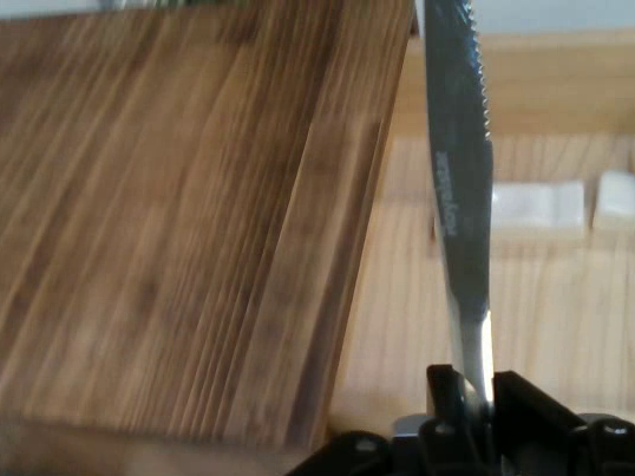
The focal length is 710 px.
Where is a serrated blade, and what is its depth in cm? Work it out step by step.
Pixel: (459, 201)
Edges: (437, 204), (491, 199)
Size in the image = √((491 - 437)² + (204 - 199)²) = 54 px
Actual size ≈ 1.2 cm
Depth = focal length × actual size / size in the image = 710 × 1.2 / 54 = 15.8 cm
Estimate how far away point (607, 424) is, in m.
0.134
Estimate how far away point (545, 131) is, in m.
0.570
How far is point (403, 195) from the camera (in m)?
0.576
